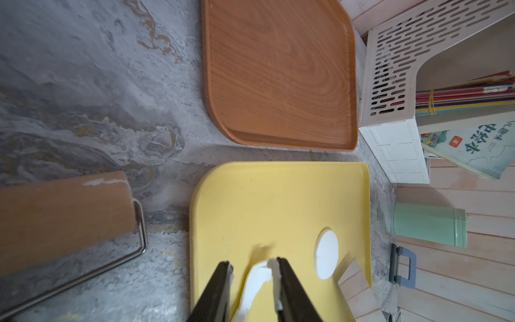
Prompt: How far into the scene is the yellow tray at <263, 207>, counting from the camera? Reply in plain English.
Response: Roughly 179 millimeters from the viewpoint.

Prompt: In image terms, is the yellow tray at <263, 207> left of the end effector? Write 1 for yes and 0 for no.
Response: 0

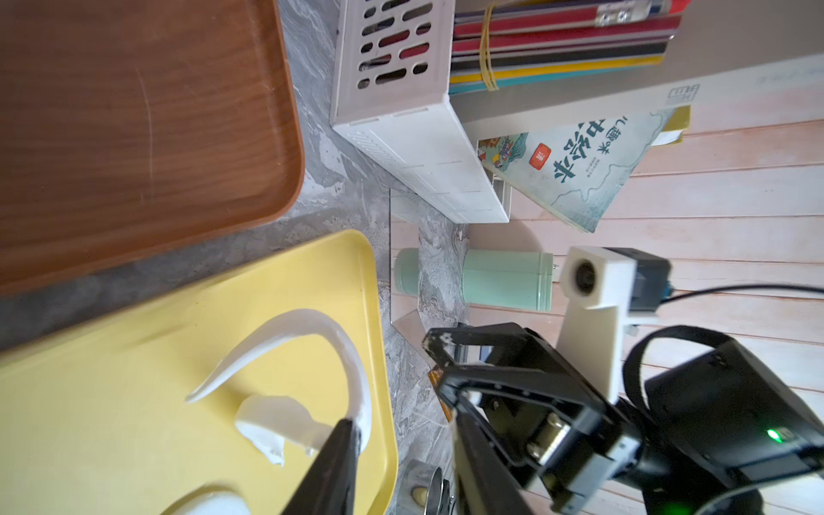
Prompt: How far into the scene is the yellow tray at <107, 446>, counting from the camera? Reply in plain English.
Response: Roughly 109 millimeters from the viewpoint.

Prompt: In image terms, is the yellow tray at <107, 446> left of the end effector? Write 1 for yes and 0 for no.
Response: 1

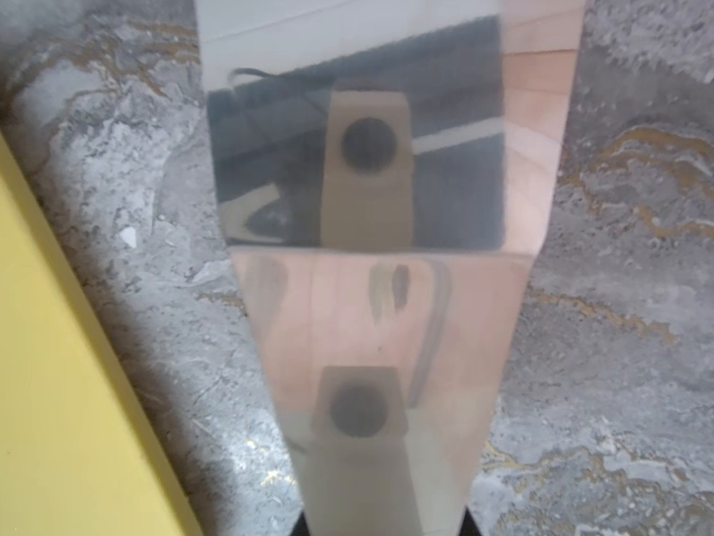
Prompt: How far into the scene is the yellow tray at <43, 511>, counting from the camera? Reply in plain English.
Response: Roughly 127 millimeters from the viewpoint.

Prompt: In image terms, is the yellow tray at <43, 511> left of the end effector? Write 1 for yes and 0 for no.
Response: 1

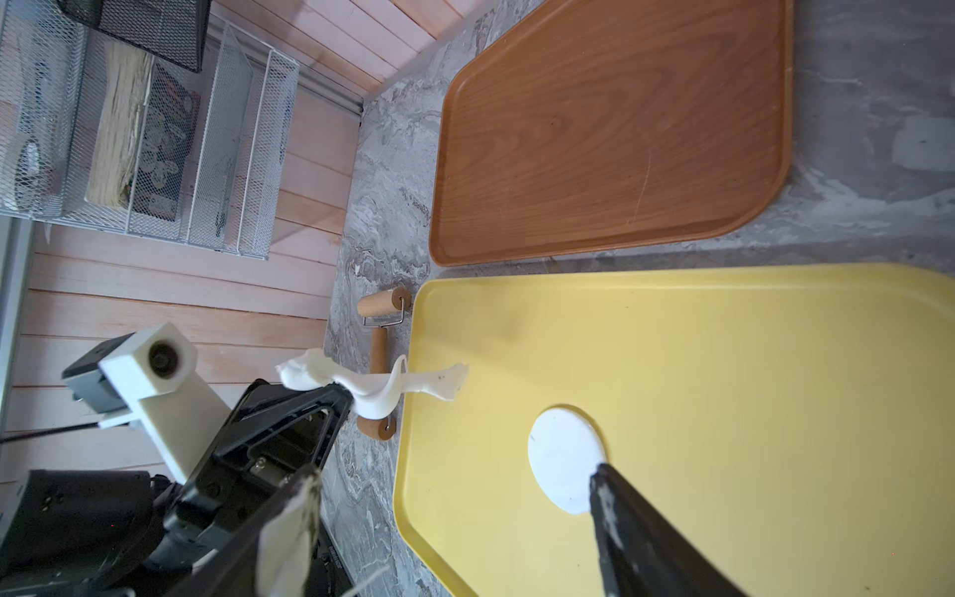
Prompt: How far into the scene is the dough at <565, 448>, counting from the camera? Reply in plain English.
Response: Roughly 247 millimeters from the viewpoint.

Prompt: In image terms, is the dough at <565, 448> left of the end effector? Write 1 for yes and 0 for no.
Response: 0

